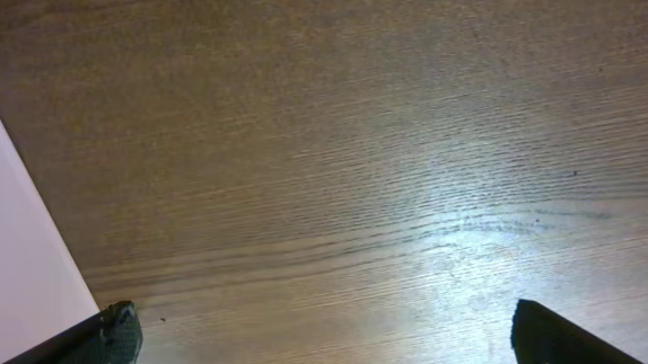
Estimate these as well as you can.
For this image, determine the depth of the surface at [24, 169].
A: 14 inches
B: 26 inches
C: 4 inches
D: 7 inches
Answer:
D
From the camera's point of view, is the surface at [374, 12] more than 3 inches away?
A: No
B: Yes
Answer:
B
Can you see whether the surface at [519, 294] or the surface at [134, 162] is farther from the camera?
A: the surface at [519, 294]
B: the surface at [134, 162]
Answer:
A
Which is closer: the surface at [593, 294], the surface at [68, 185]?
A: the surface at [68, 185]
B: the surface at [593, 294]
Answer:
A
